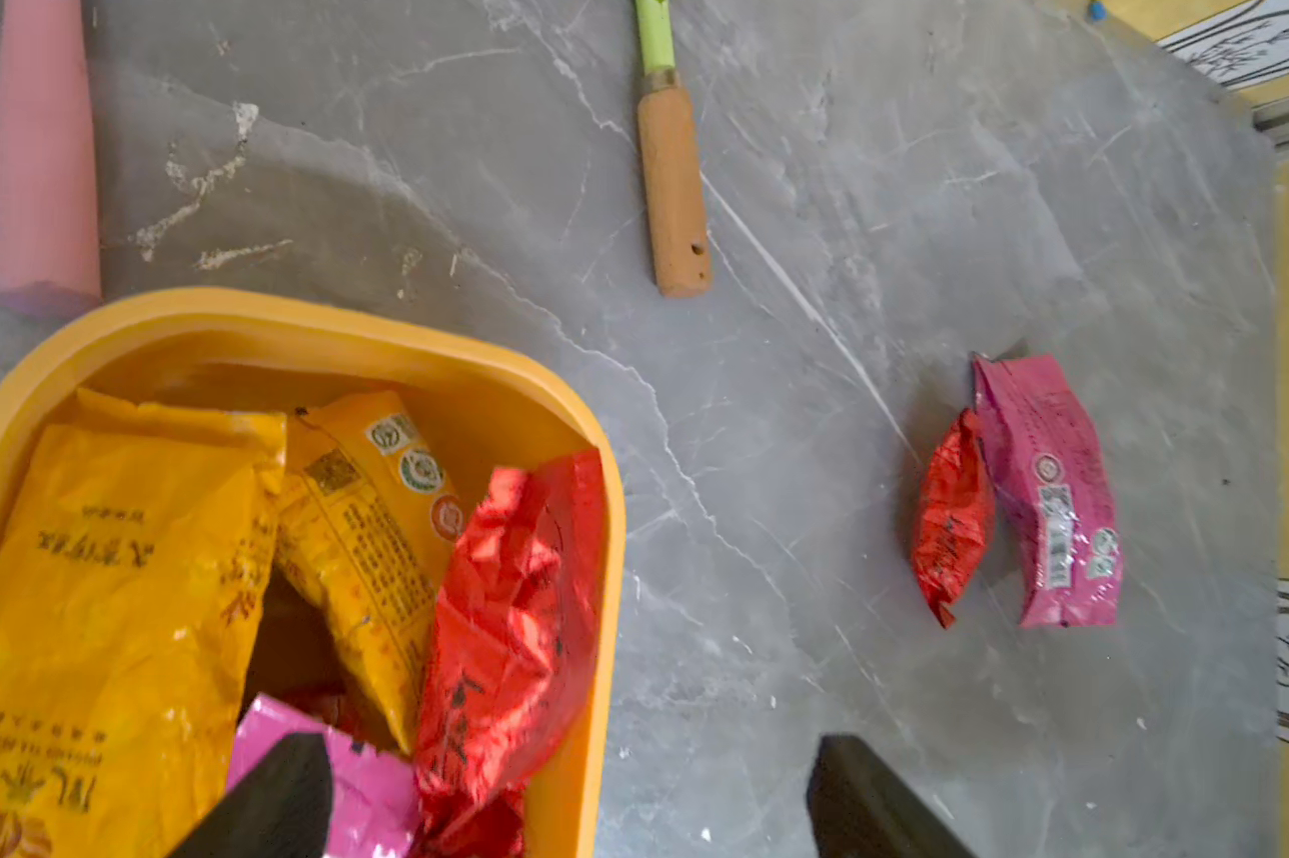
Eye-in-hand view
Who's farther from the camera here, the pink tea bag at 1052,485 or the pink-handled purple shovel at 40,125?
the pink tea bag
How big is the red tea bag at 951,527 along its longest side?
9.4 centimetres
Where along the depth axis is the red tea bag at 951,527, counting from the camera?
31.5 centimetres
